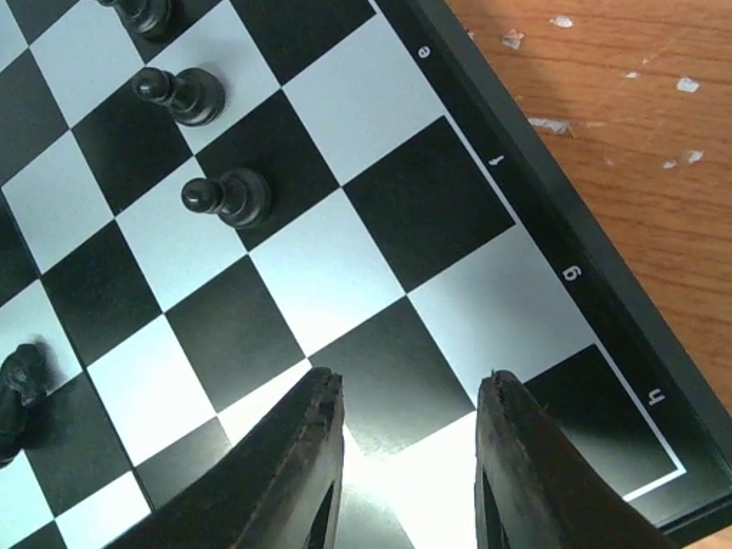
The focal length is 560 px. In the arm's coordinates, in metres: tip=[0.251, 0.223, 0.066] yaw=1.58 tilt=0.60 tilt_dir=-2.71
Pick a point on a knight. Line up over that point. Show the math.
Knight: pixel (0, 414)
Going straight down, the gripper lands at: (461, 348)
Error right in the image ≈ -0.128 m
Error up in the image ≈ -0.022 m
Image right, in the arm's axes = (cos(yaw), sin(yaw)) = (cos(1.58), sin(1.58)) = (-0.009, 1.000)
Image up, in the arm's axes = (-sin(yaw), cos(yaw)) = (-1.000, -0.009)
Move = error right × image right + error up × image up = -0.128 × (-0.009, 1.000) + (-0.022) × (-1.000, -0.009) = (0.023, -0.128) m
New position = tip + move = (0.251, 0.223) + (0.023, -0.128) = (0.274, 0.095) m
Length of the move = √(0.023² + (-0.128)²) = 0.130 m
Lined up already (within 0.02 m)? 0.130 ≥ 0.02, so no
